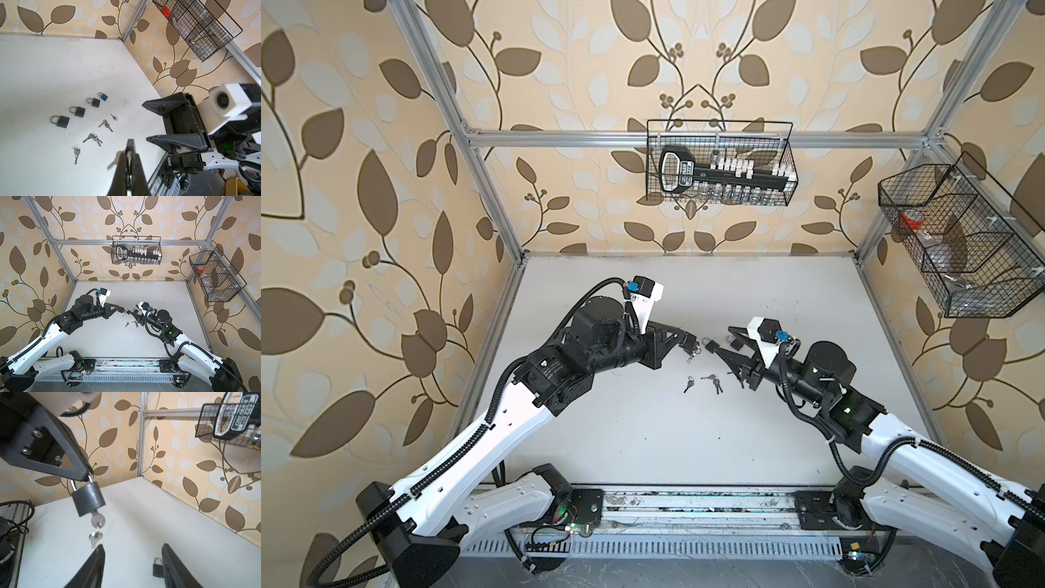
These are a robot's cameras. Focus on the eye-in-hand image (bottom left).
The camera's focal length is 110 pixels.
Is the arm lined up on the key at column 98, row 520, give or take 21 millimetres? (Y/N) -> N
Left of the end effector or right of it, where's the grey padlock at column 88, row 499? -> Hmm, left.
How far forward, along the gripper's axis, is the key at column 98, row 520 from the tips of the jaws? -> That'd be 3.4 centimetres.
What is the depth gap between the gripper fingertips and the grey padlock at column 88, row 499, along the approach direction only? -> The grey padlock at column 88, row 499 is 4.1 centimetres ahead.
